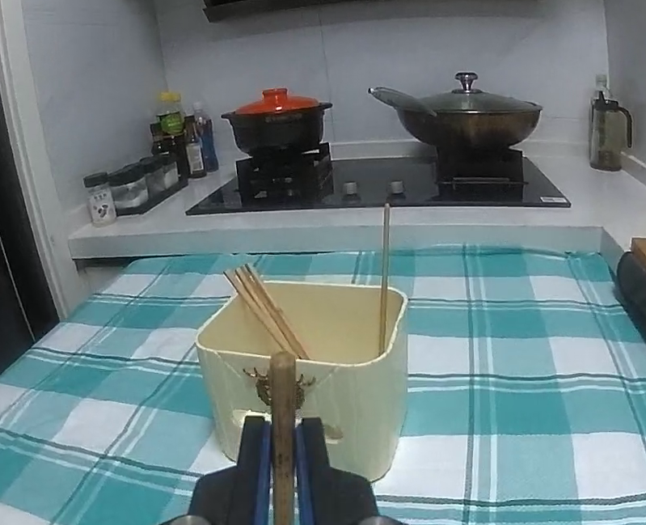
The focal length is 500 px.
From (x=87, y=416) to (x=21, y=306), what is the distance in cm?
63.7

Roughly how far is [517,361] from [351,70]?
977 mm

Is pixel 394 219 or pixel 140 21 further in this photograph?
pixel 140 21

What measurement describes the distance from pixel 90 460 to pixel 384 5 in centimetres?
121.3

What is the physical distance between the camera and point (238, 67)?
51.51 inches

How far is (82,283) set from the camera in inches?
38.58

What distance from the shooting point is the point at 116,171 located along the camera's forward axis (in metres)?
1.018

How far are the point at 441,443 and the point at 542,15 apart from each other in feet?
3.784

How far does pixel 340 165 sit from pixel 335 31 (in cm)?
37.1

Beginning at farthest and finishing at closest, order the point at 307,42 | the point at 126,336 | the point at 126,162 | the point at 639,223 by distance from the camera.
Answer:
the point at 307,42 → the point at 126,162 → the point at 639,223 → the point at 126,336

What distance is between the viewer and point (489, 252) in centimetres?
77.7

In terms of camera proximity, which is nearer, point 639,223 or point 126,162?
point 639,223

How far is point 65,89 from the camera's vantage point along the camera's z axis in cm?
91.7

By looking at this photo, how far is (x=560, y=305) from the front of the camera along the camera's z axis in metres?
0.618

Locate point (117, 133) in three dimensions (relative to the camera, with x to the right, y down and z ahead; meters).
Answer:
(-0.497, -0.323, 1.119)

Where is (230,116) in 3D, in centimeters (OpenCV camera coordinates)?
(-20.0, -32.7, 105.9)

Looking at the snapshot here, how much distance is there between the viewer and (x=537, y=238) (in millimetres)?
757

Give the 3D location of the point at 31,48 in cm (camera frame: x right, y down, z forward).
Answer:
(-56.9, -44.5, 80.6)

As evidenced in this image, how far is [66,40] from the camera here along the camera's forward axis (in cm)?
91.1

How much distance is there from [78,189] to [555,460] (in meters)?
1.005

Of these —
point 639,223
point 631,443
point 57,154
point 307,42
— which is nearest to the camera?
point 631,443

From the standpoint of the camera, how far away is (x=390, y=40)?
1.207m
